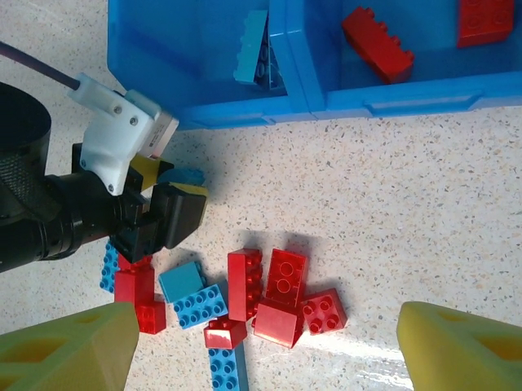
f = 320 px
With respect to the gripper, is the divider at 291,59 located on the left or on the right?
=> right
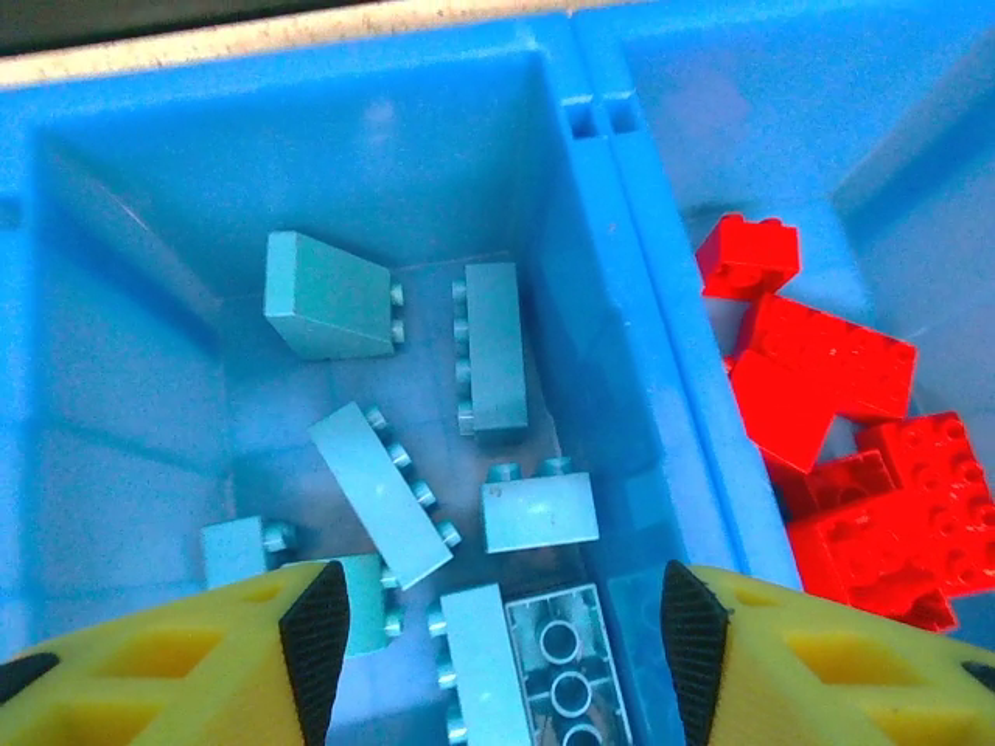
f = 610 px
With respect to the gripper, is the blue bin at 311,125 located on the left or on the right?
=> left
